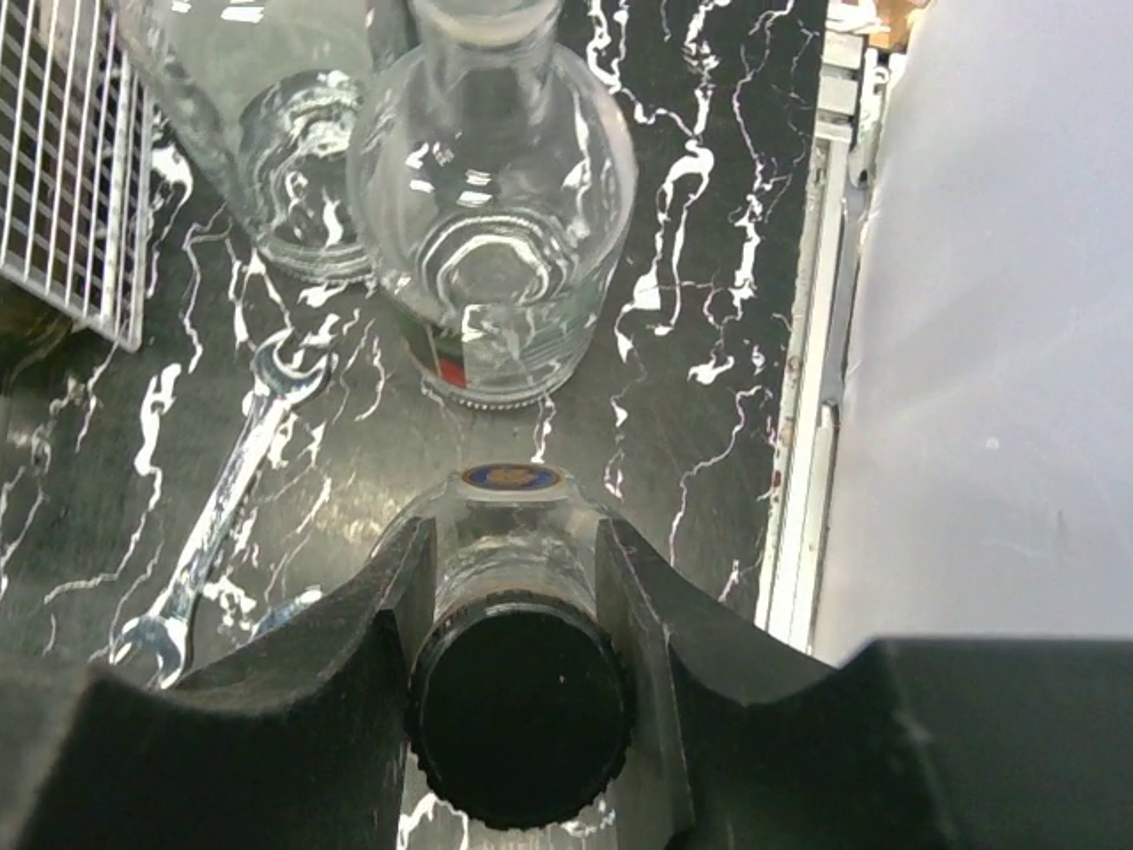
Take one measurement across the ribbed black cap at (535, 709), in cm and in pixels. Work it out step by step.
True size ≈ 2.7 cm
Edge pixels: (409, 709), (631, 709)
Size in the image = 631 - 409 = 222 px
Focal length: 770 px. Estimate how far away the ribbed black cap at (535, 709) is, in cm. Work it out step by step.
Depth = focal length · true size / size in the image = 770 · 2.7 / 222 = 9.4 cm
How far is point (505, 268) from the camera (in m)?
0.24
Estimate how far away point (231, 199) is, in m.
0.31
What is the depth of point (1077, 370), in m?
0.22
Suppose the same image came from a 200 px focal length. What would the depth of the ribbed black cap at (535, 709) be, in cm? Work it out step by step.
Depth = focal length · true size / size in the image = 200 · 2.7 / 222 = 2.4 cm
